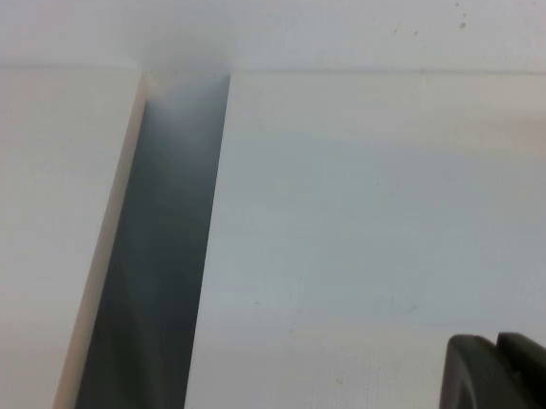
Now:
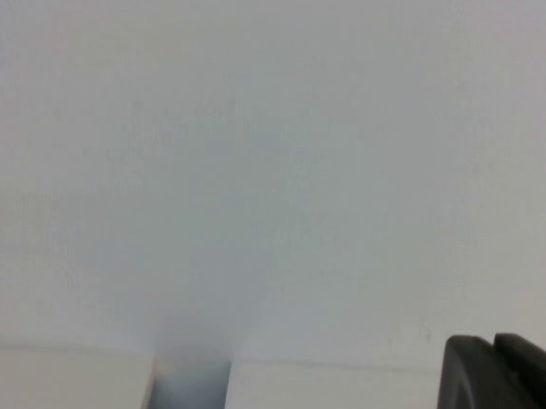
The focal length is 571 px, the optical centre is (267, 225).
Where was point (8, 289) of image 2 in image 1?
out of view
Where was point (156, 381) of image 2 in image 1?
[147, 102]
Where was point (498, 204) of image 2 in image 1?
out of view
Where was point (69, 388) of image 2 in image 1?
[48, 106]
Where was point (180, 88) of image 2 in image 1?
out of view
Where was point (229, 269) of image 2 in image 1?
out of view
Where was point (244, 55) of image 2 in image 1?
out of view
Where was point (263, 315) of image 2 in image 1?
[263, 8]
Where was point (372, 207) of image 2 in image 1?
out of view
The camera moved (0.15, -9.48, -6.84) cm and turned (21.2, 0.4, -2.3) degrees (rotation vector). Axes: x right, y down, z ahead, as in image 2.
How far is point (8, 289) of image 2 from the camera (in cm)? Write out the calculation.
In image 1: out of view, so can't triangulate
Estimated depth ~ 62.4 cm
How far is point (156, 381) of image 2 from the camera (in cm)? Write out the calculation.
In image 1: (147, 102)
Lens distortion: small
With the camera's turn undone = (147, 102) rotated by (-21.2, -0.4, 2.3) degrees = (145, 311)
Disparity in y = 311 - 381 = -70 px
Pixels from centre = 311 - 225 = 86 px
Depth = (focal length * move down - pixels from centre * move ahead) / disparity = (571 * (-9.48) - 86 * (-6.84)) / (-70) = (-5413.08 - (-588.24)) / (-70) = -4824.84 / (-70) = 68.9 cm
